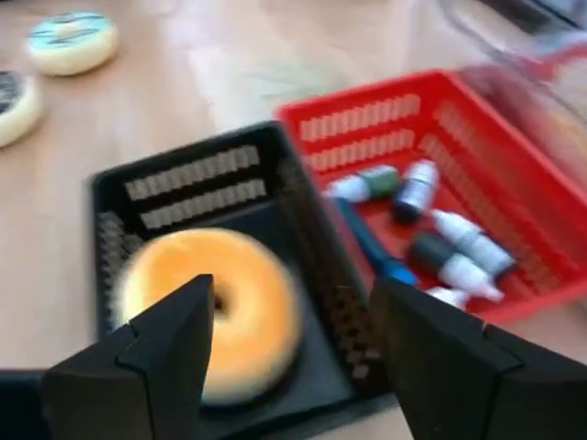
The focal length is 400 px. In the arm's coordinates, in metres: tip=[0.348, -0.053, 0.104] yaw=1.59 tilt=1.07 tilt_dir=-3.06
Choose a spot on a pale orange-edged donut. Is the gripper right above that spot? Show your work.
Pale orange-edged donut: pixel (257, 329)
Going straight down, the gripper lands at: (295, 400)
Error right in the picture ≈ -0.016 m
Error up in the picture ≈ 0.022 m
Picture right, in the arm's axes = (cos(yaw), sin(yaw)) = (cos(1.59), sin(1.59)) = (-0.019, 1.000)
Picture up, in the arm's axes = (-sin(yaw), cos(yaw)) = (-1.000, -0.019)
Move = error right × picture right + error up × picture up = -0.016 × (-0.019, 1.000) + 0.022 × (-1.000, -0.019) = (-0.022, -0.016) m
Goal = tip + move = (0.348, -0.053) + (-0.022, -0.016) = (0.326, -0.069) m
Length of the move = √((-0.022)² + (-0.016)²) = 0.027 m
Lined up (within 0.02 m)? 0.027 ≥ 0.02, so no
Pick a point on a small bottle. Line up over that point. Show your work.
Small bottle: pixel (412, 201)
Going straight down, the gripper lands at: (295, 400)
Error right in the picture ≈ 0.076 m
Error up in the picture ≈ 0.105 m
Picture right, in the arm's axes = (cos(yaw), sin(yaw)) = (cos(1.59), sin(1.59)) = (-0.019, 1.000)
Picture up, in the arm's axes = (-sin(yaw), cos(yaw)) = (-1.000, -0.019)
Move = error right × picture right + error up × picture up = 0.076 × (-0.019, 1.000) + 0.105 × (-1.000, -0.019) = (-0.106, 0.074) m
Goal = tip + move = (0.348, -0.053) + (-0.106, 0.074) = (0.242, 0.021) m
Length of the move = √((-0.106)² + 0.074²) = 0.129 m
Already lined up (within 0.02 m)? 0.129 ≥ 0.02, so no
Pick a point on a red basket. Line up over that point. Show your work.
Red basket: pixel (393, 122)
Going straight down, the gripper lands at: (295, 400)
Error right in the picture ≈ 0.075 m
Error up in the picture ≈ 0.162 m
Picture right, in the arm's axes = (cos(yaw), sin(yaw)) = (cos(1.59), sin(1.59)) = (-0.019, 1.000)
Picture up, in the arm's axes = (-sin(yaw), cos(yaw)) = (-1.000, -0.019)
Move = error right × picture right + error up × picture up = 0.075 × (-0.019, 1.000) + 0.162 × (-1.000, -0.019) = (-0.163, 0.072) m
Goal = tip + move = (0.348, -0.053) + (-0.163, 0.072) = (0.185, 0.019) m
Length of the move = √((-0.163)² + 0.072²) = 0.178 m
Already lined up (within 0.02 m)? 0.178 ≥ 0.02, so no
